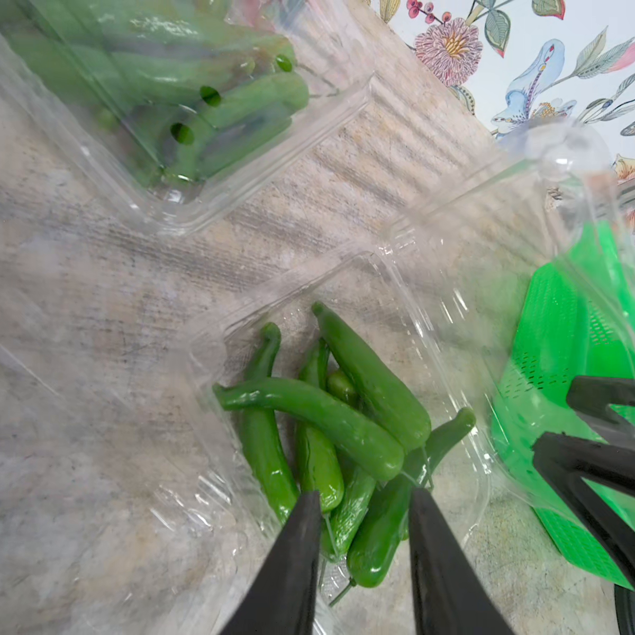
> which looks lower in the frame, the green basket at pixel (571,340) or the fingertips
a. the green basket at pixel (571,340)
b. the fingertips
b
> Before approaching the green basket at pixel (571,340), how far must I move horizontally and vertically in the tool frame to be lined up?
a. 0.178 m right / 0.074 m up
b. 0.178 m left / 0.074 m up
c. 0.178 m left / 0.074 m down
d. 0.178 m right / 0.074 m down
d
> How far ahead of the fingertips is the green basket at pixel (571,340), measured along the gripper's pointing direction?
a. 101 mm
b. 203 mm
b
